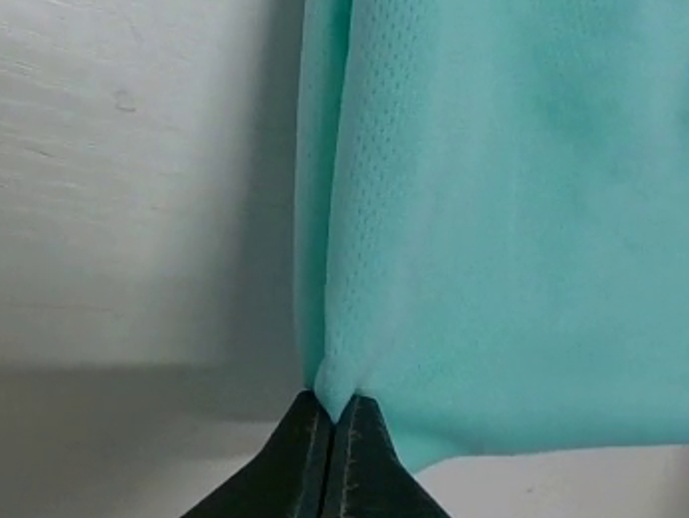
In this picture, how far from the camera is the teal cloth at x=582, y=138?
Approximately 0.193 metres
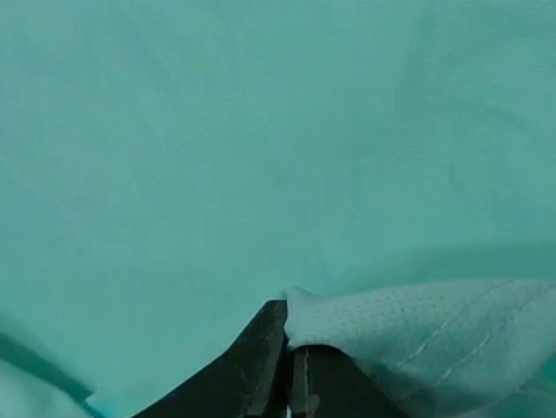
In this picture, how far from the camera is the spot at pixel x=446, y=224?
Approximately 0.185 metres
